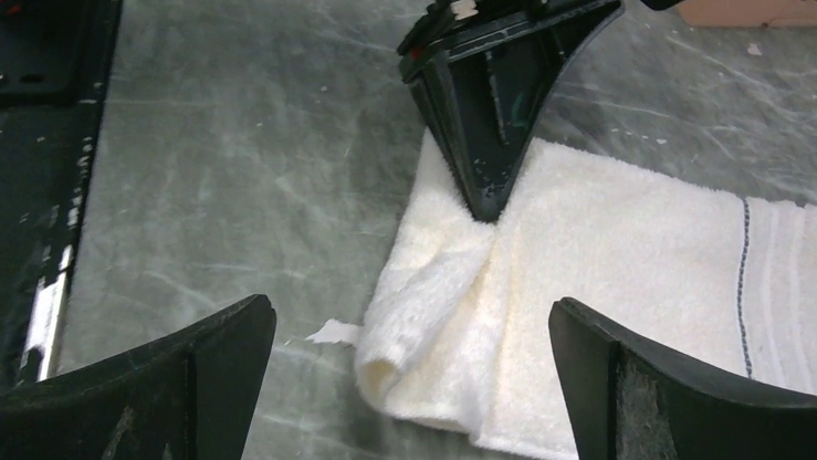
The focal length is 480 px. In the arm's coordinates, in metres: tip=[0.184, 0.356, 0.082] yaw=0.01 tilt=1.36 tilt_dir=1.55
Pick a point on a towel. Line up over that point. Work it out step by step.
Towel: pixel (743, 279)
Spot straight below the gripper: (404, 329)
Error right in the image ~ 0.176 m
Error up in the image ~ 0.046 m
Image right, in the arm's axes = (cos(yaw), sin(yaw)) = (cos(0.01), sin(0.01)) = (1.000, 0.010)
Image up, in the arm's axes = (-sin(yaw), cos(yaw)) = (-0.010, 1.000)
Move = error right * image right + error up * image up = 0.176 * (1.000, 0.010) + 0.046 * (-0.010, 1.000) = (0.176, 0.048) m
Target = tip + move = (0.184, 0.356) + (0.176, 0.048) = (0.360, 0.404) m
Length of the move = sqrt(0.176**2 + 0.048**2) = 0.182 m
Lined up already (within 0.02 m)? 0.182 >= 0.02, so no
